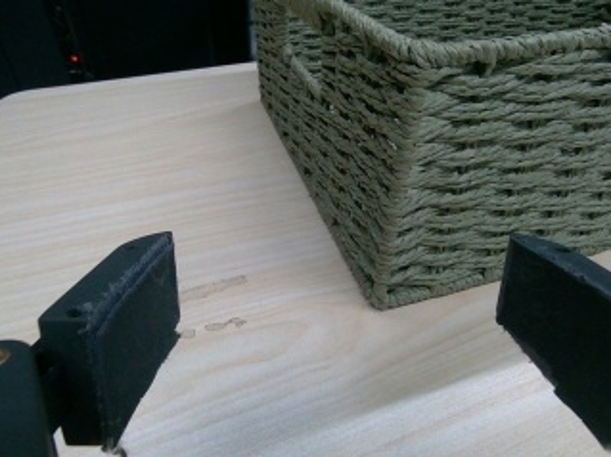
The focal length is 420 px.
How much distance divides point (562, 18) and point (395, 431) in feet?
1.487

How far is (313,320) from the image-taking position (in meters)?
0.205

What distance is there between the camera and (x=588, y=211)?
0.207 m

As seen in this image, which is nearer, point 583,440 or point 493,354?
point 583,440

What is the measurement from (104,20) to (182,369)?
4.005ft

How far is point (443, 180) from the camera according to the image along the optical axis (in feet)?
0.546

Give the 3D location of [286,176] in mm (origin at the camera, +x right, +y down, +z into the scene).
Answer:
(-14, -36, 294)

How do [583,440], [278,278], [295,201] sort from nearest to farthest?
[583,440] < [278,278] < [295,201]

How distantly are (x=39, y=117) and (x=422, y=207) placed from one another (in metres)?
0.353

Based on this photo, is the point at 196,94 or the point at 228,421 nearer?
the point at 228,421

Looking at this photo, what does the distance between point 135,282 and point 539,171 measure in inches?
6.74

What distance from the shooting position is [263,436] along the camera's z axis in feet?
0.541

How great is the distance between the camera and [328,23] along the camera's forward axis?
0.630ft

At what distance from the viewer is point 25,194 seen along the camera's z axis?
282mm

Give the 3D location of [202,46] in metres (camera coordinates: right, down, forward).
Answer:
(-0.309, -0.543, 1.236)

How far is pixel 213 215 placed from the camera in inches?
10.43

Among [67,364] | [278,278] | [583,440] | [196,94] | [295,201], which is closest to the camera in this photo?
[67,364]

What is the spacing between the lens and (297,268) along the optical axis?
0.757 feet

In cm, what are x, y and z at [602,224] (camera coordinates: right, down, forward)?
(15.6, -0.2, 21.8)

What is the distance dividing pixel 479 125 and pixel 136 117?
11.84 inches

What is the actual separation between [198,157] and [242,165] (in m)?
0.036

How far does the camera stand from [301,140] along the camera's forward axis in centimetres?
27.3

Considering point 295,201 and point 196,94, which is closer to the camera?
point 295,201
